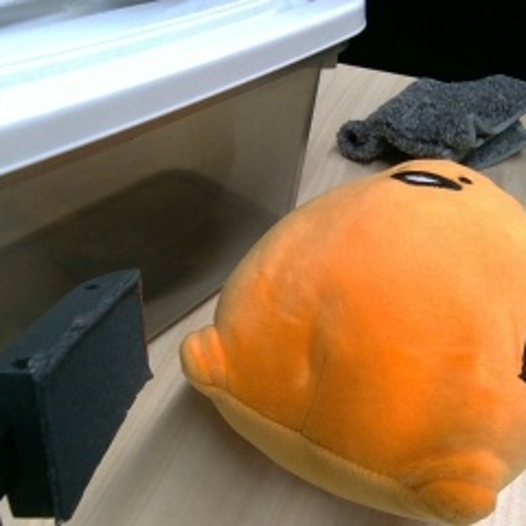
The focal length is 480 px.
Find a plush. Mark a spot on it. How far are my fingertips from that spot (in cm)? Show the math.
Where the fingertips would meet: pixel (334, 294), depth ~ 11.4 cm
Plush: pixel (378, 329), depth ~ 13.6 cm
Forward = object depth - fingertip depth = 13.6 - 11.4 = 2.2 cm
Right of the fingertips ~ 1.4 cm
Down from the fingertips ~ 1.1 cm
Distance = sqrt(forward**2 + right**2 + down**2) = sqrt(2.2**2 + 1.4**2 + 1.1**2) = 2.8 cm
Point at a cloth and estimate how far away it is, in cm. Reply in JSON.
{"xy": [443, 115], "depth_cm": 36.8}
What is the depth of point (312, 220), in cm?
17.0
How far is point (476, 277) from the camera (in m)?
0.145
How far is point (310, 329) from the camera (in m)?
0.144
